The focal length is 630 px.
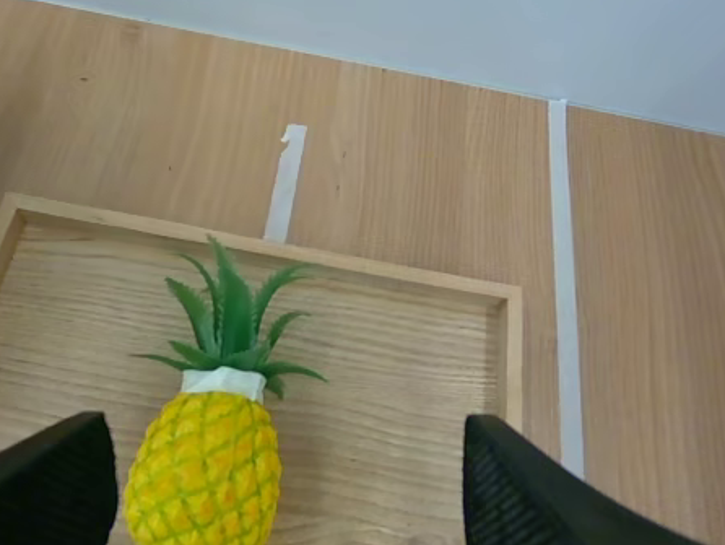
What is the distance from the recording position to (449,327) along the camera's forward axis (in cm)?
32.7

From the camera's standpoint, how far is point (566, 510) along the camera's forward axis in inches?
3.03

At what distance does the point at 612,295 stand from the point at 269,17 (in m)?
0.26

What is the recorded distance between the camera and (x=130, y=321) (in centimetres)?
30.4

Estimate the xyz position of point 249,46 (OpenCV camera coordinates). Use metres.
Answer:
(-0.072, -0.144, 0.399)

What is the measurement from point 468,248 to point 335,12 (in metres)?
0.16

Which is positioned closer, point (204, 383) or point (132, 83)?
point (204, 383)

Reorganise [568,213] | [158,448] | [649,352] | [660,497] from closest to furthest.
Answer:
[158,448] → [660,497] → [649,352] → [568,213]

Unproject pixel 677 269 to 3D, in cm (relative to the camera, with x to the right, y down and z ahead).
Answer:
(18.8, -0.2, 37.6)

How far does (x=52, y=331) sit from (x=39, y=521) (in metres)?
0.23

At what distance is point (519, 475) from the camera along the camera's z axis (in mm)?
88

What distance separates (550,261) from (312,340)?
0.15 metres

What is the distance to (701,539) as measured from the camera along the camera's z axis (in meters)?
0.31

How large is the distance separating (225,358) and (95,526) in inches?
5.70

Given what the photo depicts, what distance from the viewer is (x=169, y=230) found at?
31.1 cm

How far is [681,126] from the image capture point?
0.43 metres

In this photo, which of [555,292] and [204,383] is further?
[555,292]

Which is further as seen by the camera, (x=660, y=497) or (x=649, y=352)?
(x=649, y=352)

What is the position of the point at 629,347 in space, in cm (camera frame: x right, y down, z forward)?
(14.8, 4.1, 34.8)

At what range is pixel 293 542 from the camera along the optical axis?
0.27m

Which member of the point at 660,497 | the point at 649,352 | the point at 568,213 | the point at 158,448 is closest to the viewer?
the point at 158,448

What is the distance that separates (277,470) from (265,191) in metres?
0.17

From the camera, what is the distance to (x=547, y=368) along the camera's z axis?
1.099 feet
